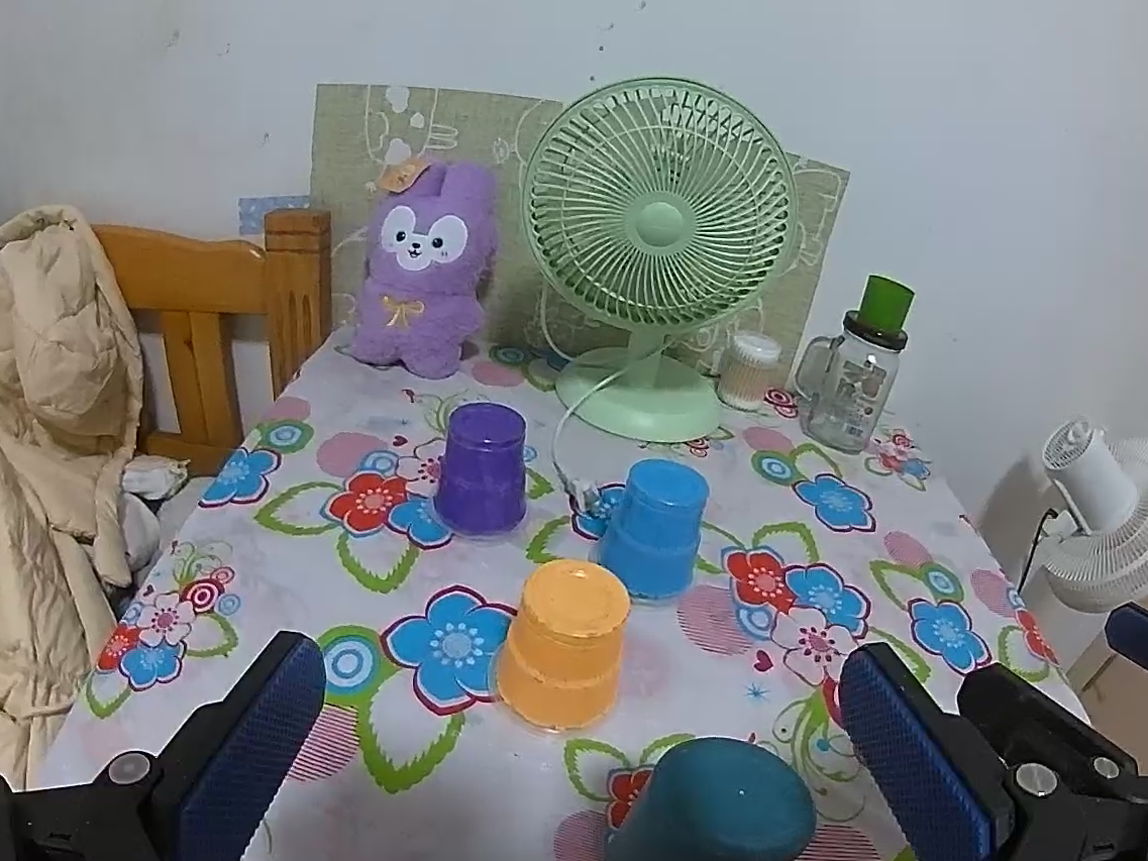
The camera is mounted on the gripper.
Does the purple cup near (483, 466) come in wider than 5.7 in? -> no
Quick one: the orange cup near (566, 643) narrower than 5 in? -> yes
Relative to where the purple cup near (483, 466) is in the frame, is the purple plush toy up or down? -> up
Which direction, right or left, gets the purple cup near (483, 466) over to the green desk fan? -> right
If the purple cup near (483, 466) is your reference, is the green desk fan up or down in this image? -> up
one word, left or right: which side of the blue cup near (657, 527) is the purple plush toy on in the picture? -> left
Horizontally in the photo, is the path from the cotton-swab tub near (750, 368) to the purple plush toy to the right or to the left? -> left
